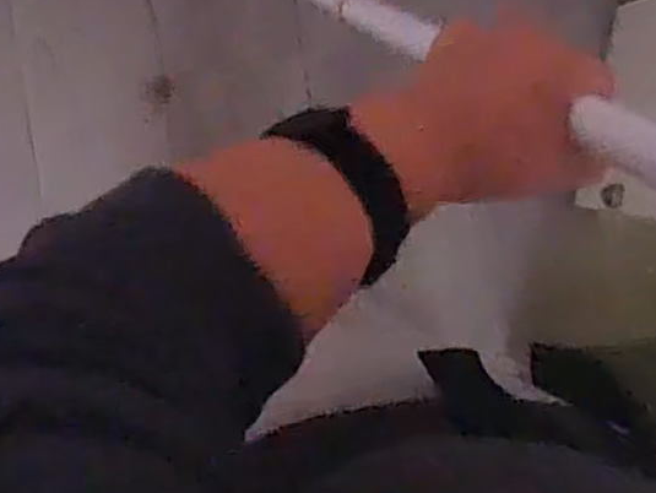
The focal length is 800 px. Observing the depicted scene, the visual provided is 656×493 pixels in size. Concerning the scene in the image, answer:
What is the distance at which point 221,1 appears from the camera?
1090 millimetres

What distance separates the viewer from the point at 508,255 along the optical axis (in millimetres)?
1172

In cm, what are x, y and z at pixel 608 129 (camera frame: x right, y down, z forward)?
(10.6, -4.8, 34.3)

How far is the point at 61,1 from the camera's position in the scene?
1.06 metres

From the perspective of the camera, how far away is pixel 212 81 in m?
1.13

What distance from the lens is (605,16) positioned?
3.957ft

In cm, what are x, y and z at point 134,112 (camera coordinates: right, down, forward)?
(-28.2, -19.6, 112.6)

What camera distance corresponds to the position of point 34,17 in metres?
1.05

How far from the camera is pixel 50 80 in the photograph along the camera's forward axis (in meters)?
1.08

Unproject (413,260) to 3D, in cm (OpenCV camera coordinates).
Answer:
(10.8, 1.6, 115.6)

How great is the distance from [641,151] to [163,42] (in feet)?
2.90

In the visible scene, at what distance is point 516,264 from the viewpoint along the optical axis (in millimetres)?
1173

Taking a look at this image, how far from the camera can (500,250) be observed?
1.17 m
